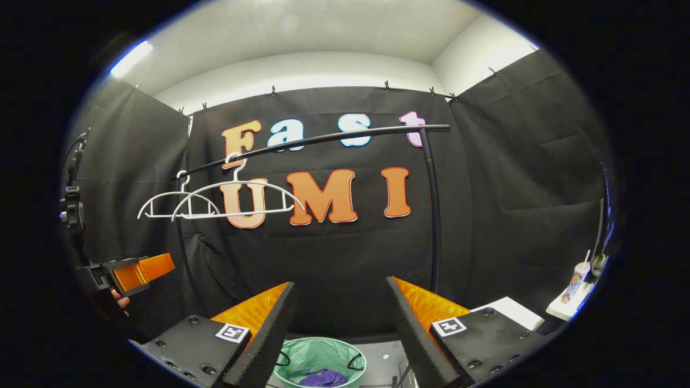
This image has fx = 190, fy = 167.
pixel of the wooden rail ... No wooden rail in view.
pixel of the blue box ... No blue box in this image.
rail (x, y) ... x=322, y=140
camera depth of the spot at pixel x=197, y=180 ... 99 cm.
